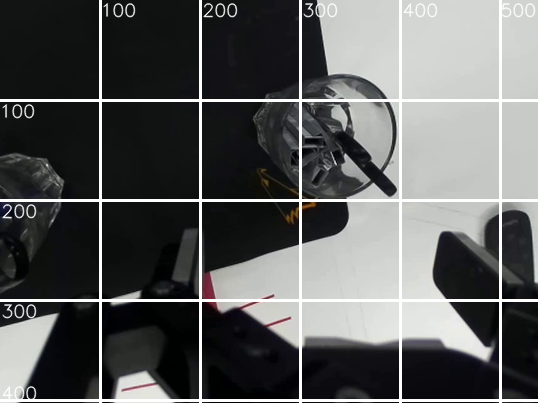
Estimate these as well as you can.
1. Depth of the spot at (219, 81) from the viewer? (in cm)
38.5 centimeters.
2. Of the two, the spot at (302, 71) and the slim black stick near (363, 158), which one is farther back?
The spot at (302, 71).
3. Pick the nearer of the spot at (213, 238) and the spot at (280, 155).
The spot at (280, 155).
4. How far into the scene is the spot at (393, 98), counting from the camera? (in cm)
42.9 centimeters.
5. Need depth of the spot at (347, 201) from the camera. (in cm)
44.7 centimeters.
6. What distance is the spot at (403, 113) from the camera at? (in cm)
43.4 centimeters.
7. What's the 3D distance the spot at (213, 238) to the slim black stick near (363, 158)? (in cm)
18.6 centimeters.
